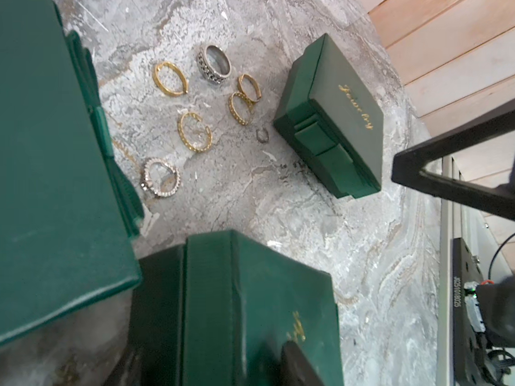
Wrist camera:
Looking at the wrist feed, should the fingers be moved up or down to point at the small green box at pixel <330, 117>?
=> up
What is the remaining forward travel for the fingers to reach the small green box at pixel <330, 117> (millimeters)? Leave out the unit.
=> 122
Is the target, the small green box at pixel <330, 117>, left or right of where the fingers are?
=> right
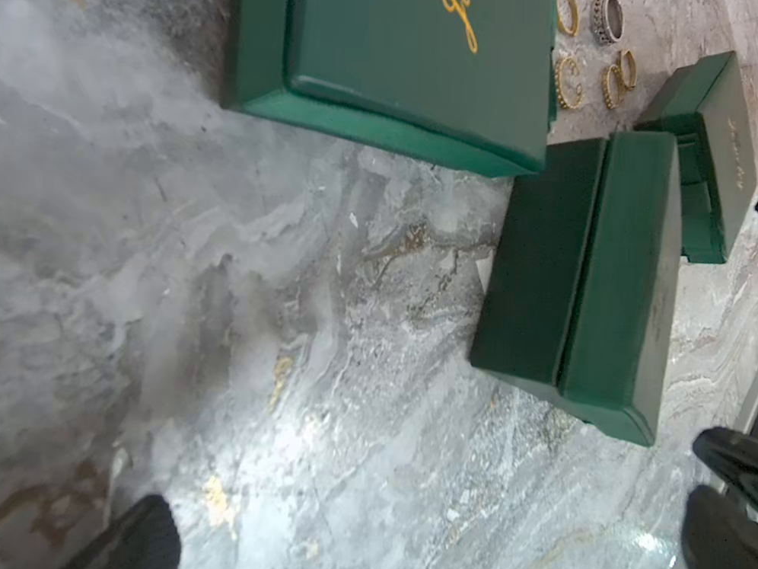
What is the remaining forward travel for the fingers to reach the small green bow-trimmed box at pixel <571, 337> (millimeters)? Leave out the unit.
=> 62
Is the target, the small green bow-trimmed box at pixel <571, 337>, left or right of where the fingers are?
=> right
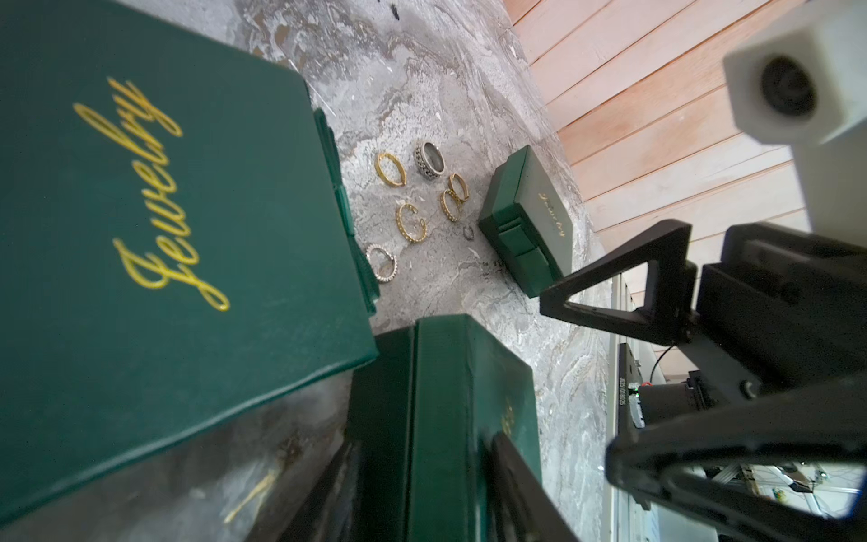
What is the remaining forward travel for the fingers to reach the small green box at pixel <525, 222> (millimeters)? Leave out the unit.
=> 132
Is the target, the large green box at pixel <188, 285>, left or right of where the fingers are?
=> left
